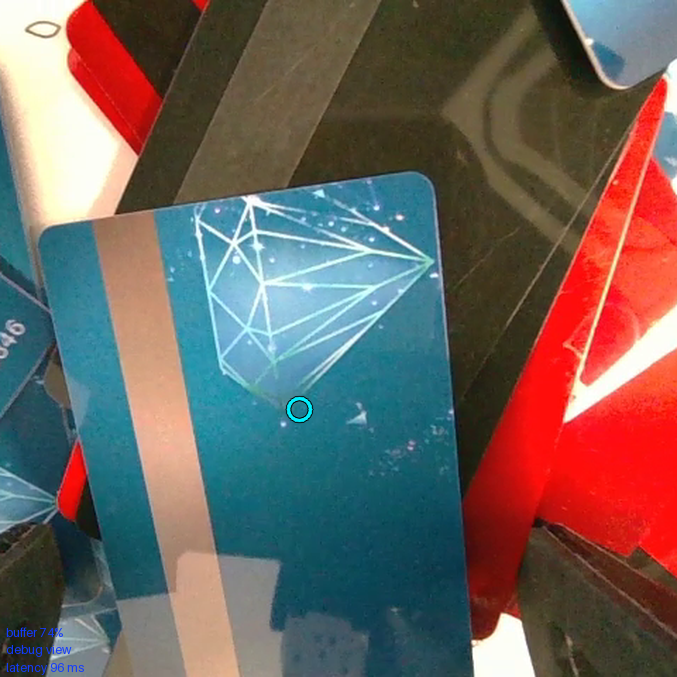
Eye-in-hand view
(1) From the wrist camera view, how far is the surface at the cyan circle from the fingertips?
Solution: 2.8 cm
